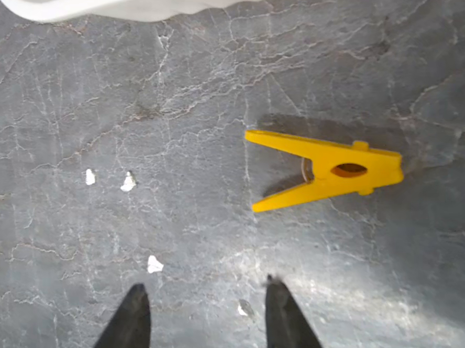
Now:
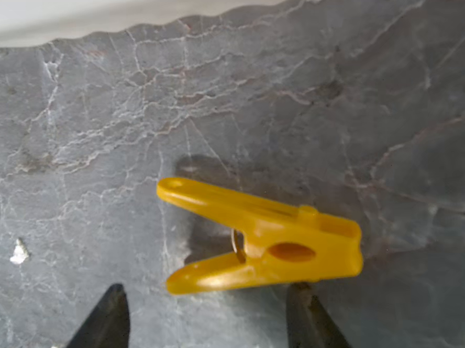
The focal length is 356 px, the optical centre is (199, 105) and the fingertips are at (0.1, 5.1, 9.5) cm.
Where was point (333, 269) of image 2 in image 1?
[381, 181]
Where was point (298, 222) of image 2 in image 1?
[353, 149]
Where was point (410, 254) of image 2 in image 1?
[440, 168]
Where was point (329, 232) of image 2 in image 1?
[378, 154]
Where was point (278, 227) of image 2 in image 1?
[338, 153]
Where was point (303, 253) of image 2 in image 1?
[358, 170]
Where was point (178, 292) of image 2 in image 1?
[255, 206]
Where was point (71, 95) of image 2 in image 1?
[178, 60]
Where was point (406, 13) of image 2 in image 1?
out of view
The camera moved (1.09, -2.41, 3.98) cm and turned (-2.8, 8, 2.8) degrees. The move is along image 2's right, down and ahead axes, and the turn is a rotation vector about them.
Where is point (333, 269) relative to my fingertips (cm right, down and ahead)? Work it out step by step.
Same point in image 1: (381, 181)
Lens distortion: small
With the camera's turn undone = (381, 181) rotated by (2.8, -8, -2.8) degrees = (324, 152)
Parallax in y = 152 - 269 = -117 px
Pixels from centre = 152 - 105 = 47 px
Depth = (focal length * move down - pixels from centre * move ahead) / parallax = (356 * (-2.41) - 47 * 3.98) / (-117) = (-857.96 - 187.06) / (-117) = -1045.02 / (-117) = 8.9 cm
Right of the camera: about 3.3 cm
Down from the camera: about 3.9 cm
Offset = (right, down, depth) - fingertips = (3.3, 3.9, 8.9) - (0.1, 5.1, 9.5) = (3.2, -1.2, -0.6) cm
Between the fingers? maybe
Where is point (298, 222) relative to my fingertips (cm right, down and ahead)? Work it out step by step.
Same point in image 1: (353, 149)
Lens distortion: small
With the camera's turn undone = (353, 149) rotated by (2.8, -8, -2.8) degrees = (298, 124)
Parallax in y = 124 - 222 = -98 px
Pixels from centre = 124 - 105 = 19 px
Depth = (focal length * move down - pixels from centre * move ahead) / parallax = (356 * (-2.41) - 19 * 3.98) / (-98) = (-857.96 - 75.62) / (-98) = -933.58 / (-98) = 9.5 cm
Right of the camera: about 2.7 cm
Down from the camera: about 2.9 cm
Offset = (right, down, depth) - fingertips = (2.7, 2.9, 9.5) - (0.1, 5.1, 9.5) = (2.6, -2.2, 0.0) cm
Between the fingers? no
